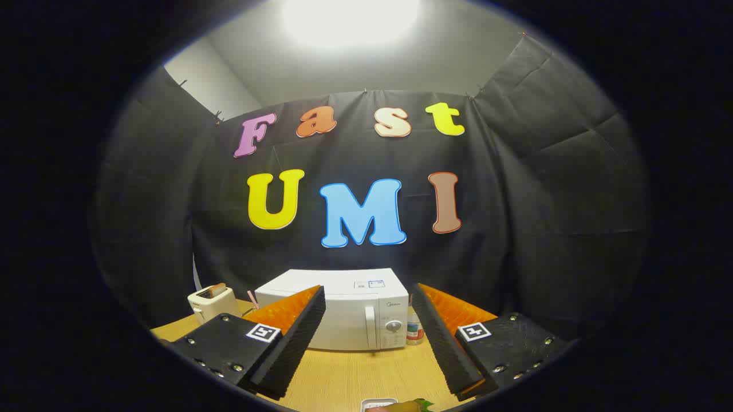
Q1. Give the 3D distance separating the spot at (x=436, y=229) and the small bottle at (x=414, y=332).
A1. 19.5 inches

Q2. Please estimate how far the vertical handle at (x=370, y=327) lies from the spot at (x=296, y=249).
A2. 20.3 inches

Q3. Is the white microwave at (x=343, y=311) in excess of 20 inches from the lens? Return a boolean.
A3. false

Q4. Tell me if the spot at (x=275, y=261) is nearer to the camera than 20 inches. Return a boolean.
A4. false

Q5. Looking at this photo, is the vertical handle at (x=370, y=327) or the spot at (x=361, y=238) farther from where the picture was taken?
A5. the spot at (x=361, y=238)

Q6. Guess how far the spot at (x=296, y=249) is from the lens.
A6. 29.6 inches

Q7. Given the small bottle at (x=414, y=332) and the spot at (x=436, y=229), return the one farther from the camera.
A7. the spot at (x=436, y=229)

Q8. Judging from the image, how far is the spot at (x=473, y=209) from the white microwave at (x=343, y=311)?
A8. 28.1 inches

